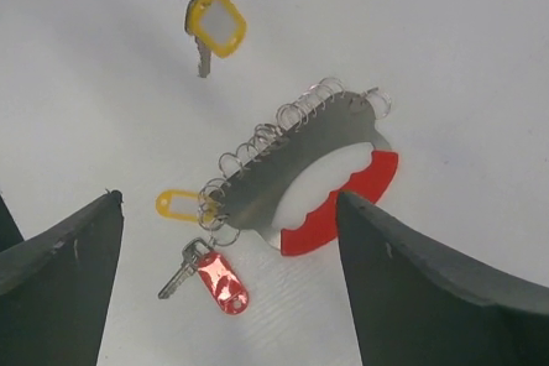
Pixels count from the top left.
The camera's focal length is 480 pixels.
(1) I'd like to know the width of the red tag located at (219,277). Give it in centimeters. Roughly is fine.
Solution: About 2cm.
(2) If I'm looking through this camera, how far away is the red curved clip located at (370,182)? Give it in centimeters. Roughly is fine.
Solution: Its depth is about 37cm.
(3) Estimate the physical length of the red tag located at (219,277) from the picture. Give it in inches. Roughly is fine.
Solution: Roughly 2in.
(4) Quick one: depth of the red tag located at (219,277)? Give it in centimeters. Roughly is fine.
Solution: Somewhere near 35cm.
